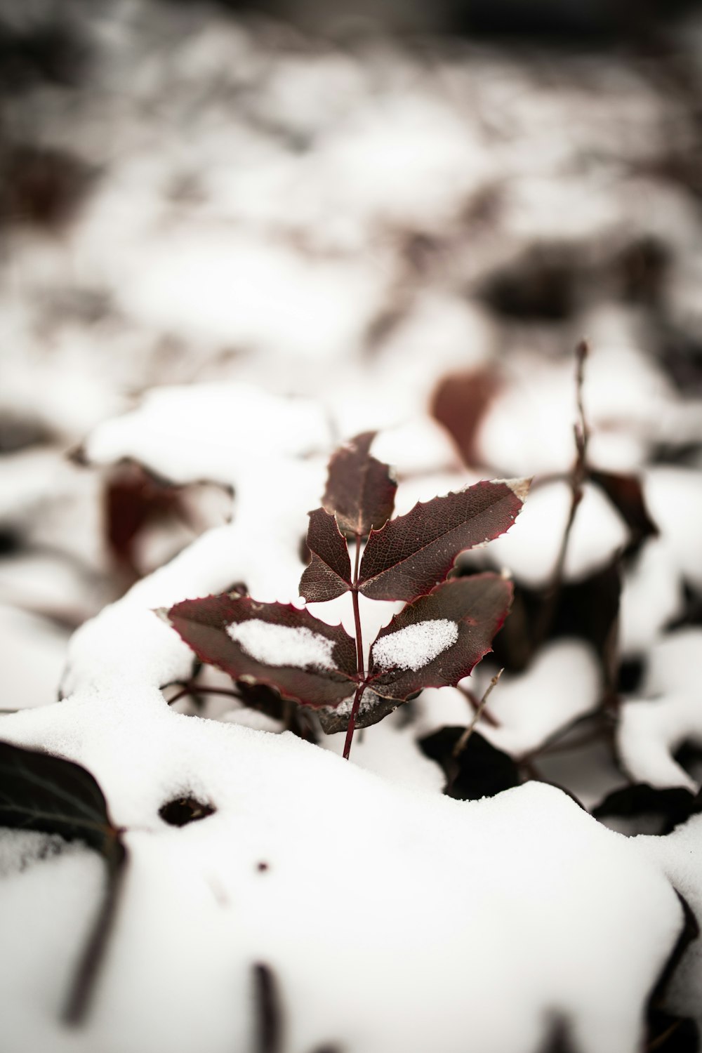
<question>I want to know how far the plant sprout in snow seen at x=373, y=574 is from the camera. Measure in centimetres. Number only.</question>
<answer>26.0</answer>
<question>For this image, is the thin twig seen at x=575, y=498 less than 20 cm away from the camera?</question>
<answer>nope</answer>
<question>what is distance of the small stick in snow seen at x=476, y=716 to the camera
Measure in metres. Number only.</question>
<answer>0.260</answer>
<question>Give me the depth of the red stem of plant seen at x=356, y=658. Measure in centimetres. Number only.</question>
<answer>25.2</answer>
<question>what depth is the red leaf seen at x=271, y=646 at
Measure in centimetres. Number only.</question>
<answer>24.5</answer>
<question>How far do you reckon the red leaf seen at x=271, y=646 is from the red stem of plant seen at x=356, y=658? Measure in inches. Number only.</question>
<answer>1.1</answer>
